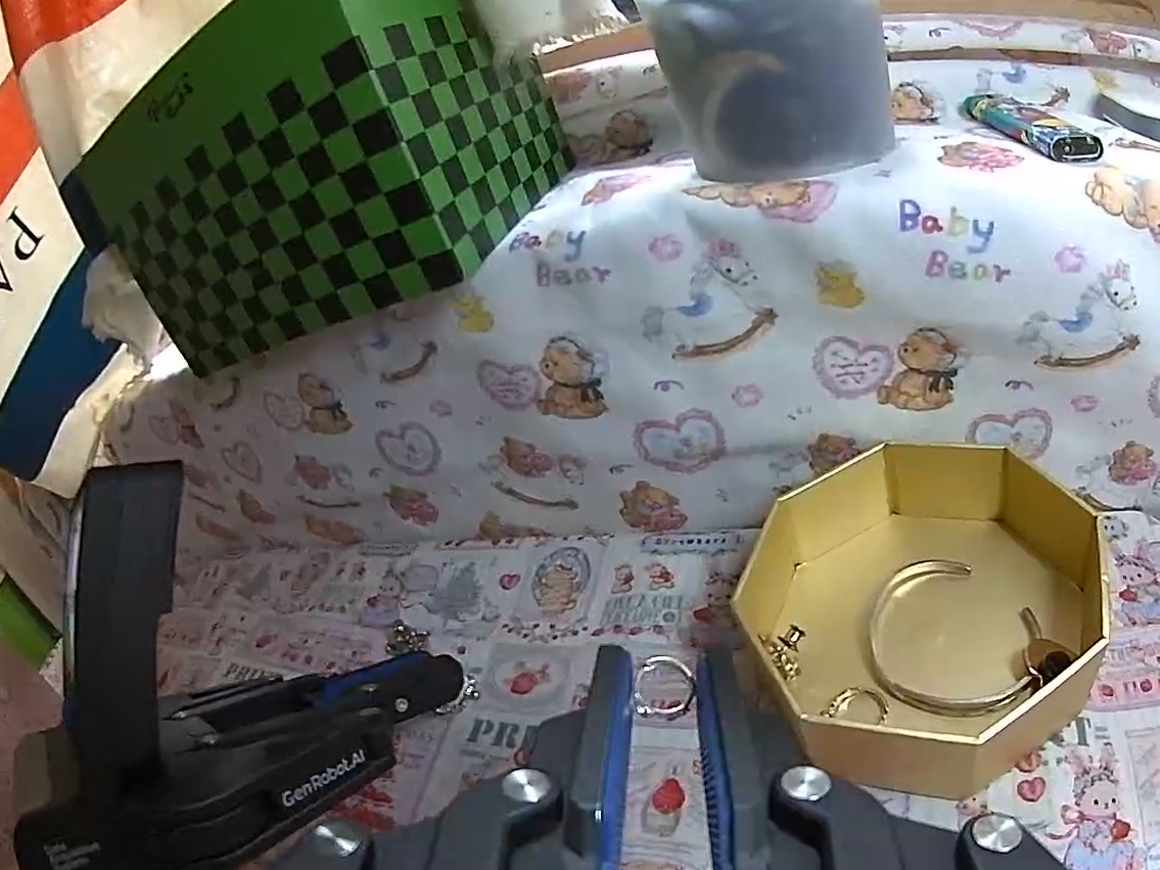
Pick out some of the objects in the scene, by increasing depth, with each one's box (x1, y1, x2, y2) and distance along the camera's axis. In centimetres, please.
colorful lighter: [963, 94, 1103, 162], 15.3 cm
gold earring: [762, 624, 805, 683], 20.8 cm
gold octagonal box: [733, 443, 1110, 798], 22.3 cm

